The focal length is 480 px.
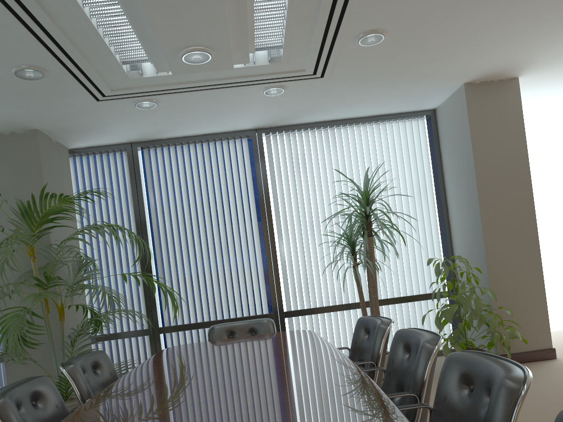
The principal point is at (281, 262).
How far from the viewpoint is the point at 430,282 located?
609 cm

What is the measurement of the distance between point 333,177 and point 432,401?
299 cm

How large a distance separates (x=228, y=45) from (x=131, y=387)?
2288 mm

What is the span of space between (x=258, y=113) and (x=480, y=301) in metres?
3.05

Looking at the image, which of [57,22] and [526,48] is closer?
[57,22]

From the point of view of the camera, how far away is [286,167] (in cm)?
602

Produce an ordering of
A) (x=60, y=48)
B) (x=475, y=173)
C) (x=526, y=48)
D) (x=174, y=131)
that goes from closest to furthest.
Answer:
(x=60, y=48)
(x=526, y=48)
(x=475, y=173)
(x=174, y=131)

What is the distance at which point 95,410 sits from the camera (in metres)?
2.37

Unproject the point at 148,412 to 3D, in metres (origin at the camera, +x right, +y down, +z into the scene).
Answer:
(-0.61, 0.69, 2.22)

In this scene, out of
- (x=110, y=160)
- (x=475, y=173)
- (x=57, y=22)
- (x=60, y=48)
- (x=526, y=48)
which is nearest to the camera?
(x=57, y=22)

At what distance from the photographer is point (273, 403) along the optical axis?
2119mm

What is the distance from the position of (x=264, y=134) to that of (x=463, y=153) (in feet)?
7.67

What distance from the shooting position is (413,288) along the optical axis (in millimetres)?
6112

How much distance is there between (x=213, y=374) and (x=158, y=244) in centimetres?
338

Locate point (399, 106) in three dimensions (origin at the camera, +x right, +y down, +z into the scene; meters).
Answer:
(1.40, -1.84, 5.74)

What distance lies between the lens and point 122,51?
3.60m

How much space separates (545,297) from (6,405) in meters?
5.03

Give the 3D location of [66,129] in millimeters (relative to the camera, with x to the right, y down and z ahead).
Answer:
(-2261, -1400, 5094)

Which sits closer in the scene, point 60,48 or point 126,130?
point 60,48

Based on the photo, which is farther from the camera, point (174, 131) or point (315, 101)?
point (174, 131)

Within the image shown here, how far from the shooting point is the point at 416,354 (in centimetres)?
277

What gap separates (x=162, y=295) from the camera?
596 cm

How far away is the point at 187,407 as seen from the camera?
2.21 metres
